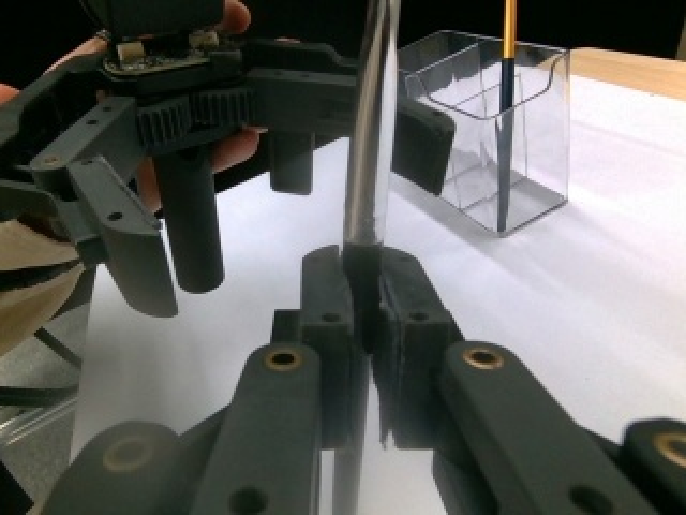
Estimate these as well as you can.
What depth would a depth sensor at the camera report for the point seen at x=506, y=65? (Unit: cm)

around 29.2 cm

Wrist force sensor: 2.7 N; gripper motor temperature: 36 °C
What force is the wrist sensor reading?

2.7 N

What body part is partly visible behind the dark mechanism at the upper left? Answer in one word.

Hand

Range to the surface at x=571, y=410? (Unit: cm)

around 21.1 cm

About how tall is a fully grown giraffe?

An adult giraffe is usually about 4.5 to 5.5 metres tall.

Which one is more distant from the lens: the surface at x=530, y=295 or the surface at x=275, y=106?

the surface at x=530, y=295

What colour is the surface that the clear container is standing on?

White

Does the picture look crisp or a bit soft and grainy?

A bit soft and grainy

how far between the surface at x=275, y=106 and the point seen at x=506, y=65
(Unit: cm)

around 19.4 cm

